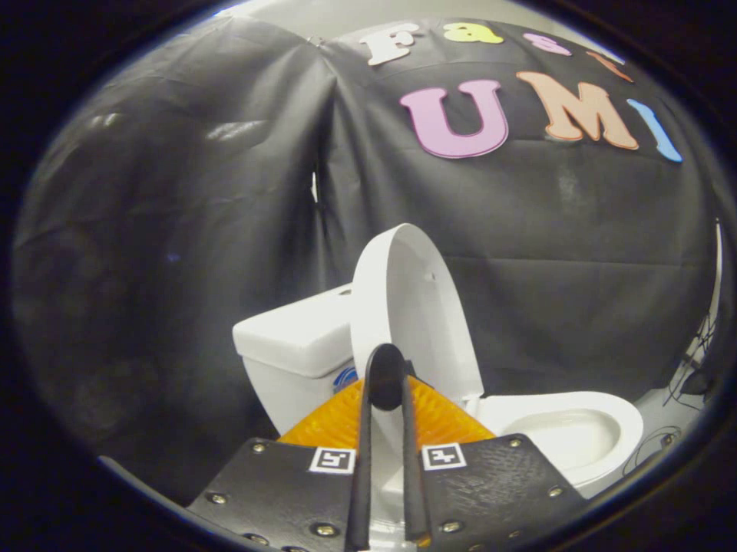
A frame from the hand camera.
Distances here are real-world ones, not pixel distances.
The distance from the spot at pixel column 294, row 152 to the spot at pixel column 504, row 162 is 56.6 centimeters.
The spot at pixel column 374, row 222 is at a depth of 70.0 centimeters.
The distance separating the spot at pixel column 374, row 222 and the spot at pixel column 252, row 308 is roughly 41.7 centimeters.
From the lens, the spot at pixel column 537, row 244 is about 53.0 centimeters away.
The photo places the spot at pixel column 220, row 148 at a depth of 47.9 centimeters.
distance from the spot at pixel column 220, row 148 to the spot at pixel column 504, row 244 is roughly 78.2 centimeters
The spot at pixel column 504, row 162 lies at roughly 53.2 centimeters from the camera.
